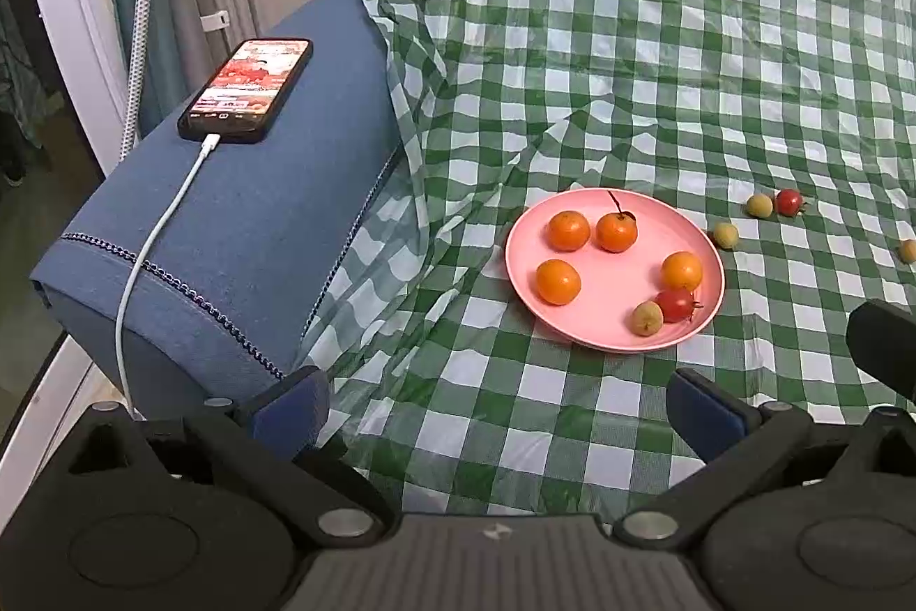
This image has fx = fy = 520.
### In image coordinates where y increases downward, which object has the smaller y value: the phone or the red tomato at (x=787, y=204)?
The phone.

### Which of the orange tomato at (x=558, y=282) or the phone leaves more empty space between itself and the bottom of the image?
The phone.

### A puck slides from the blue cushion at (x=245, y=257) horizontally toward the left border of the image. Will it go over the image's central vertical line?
No.

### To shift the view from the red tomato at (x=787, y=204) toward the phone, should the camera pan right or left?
Left.

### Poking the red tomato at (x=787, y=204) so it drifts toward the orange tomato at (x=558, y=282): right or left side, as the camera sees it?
Right.

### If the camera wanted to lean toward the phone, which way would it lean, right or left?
Left.

